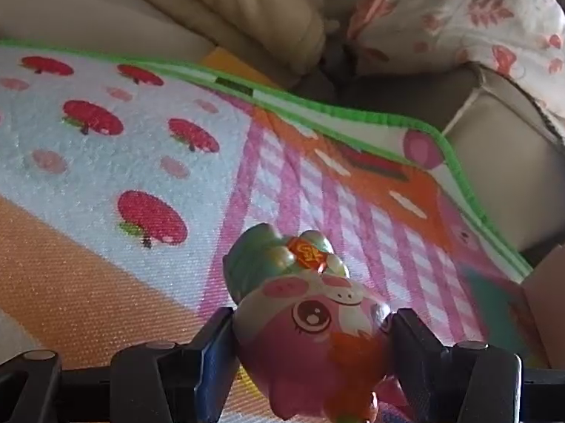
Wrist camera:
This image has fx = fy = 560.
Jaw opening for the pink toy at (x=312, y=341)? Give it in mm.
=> around 39 mm
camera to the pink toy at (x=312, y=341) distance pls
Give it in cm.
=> around 12.2 cm
